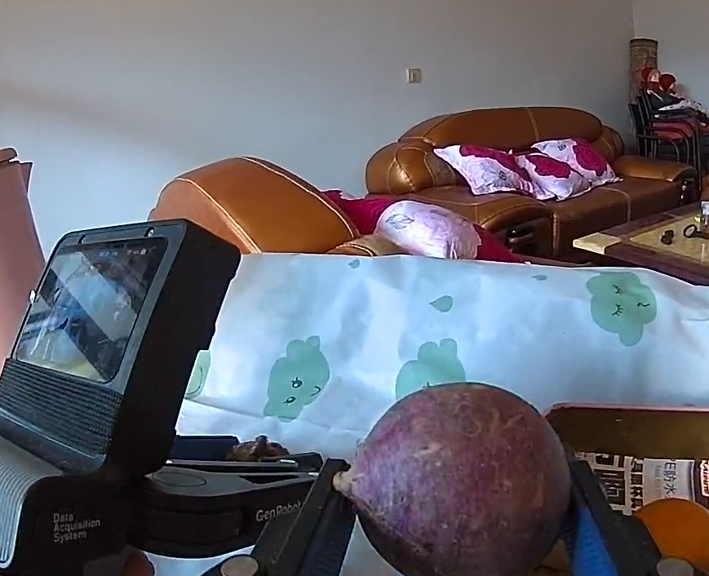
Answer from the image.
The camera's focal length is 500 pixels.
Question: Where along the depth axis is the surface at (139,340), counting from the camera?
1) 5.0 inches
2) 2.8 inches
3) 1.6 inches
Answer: 1

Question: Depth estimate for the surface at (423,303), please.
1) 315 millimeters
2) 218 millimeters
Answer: 1

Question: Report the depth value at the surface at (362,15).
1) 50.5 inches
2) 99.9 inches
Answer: 2

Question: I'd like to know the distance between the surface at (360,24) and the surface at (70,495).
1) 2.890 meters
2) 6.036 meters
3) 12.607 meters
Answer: 1

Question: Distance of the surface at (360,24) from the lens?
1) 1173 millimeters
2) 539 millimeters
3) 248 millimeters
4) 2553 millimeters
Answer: 4

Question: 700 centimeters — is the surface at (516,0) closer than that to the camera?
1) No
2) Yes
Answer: 2

